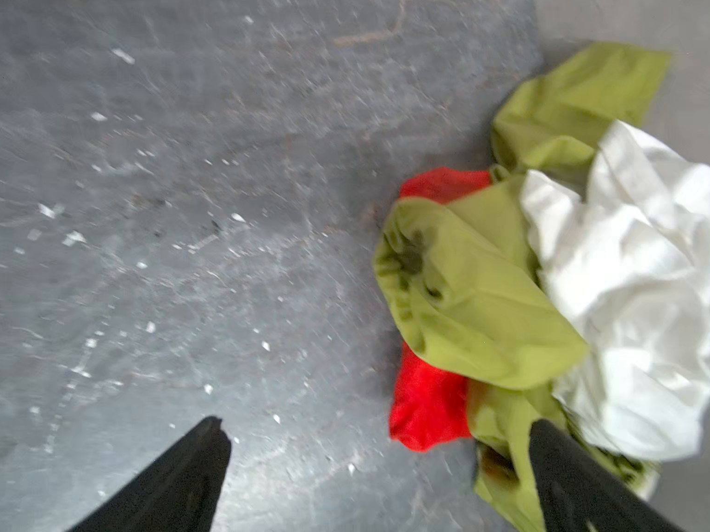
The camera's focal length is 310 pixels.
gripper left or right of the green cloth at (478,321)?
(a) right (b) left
(b) left
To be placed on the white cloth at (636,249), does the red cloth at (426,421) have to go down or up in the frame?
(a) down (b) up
(b) up
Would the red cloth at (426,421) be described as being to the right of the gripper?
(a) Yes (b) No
(a) Yes
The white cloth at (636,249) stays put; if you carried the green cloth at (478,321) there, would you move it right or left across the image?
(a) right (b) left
(a) right
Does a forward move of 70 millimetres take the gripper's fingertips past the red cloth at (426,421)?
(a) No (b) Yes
(a) No
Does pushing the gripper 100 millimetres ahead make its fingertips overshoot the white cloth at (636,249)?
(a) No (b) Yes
(a) No
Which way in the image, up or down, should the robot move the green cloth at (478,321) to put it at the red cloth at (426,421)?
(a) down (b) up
(a) down
